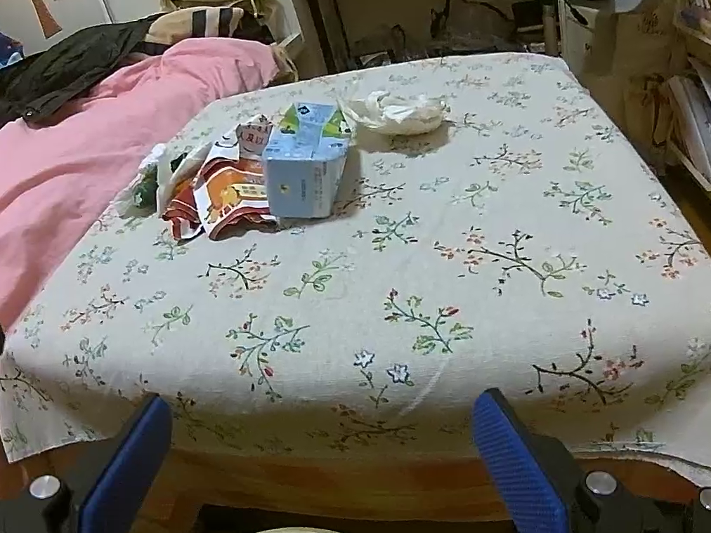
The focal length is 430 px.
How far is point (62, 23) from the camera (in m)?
1.209
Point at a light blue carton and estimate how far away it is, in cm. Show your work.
Pixel: (308, 147)
Endpoints: (262, 158), (344, 163)
Size in pixels = √((344 − 262)² + (163 − 158)²) = 82 px
Actual size ≈ 5.4 cm
Depth = focal length × actual size / size in pixels = 430 × 5.4 / 82 = 28.3 cm
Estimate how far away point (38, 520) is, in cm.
5.7
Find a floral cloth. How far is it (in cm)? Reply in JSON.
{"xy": [511, 248], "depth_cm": 22.6}
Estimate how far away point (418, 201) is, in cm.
28.6
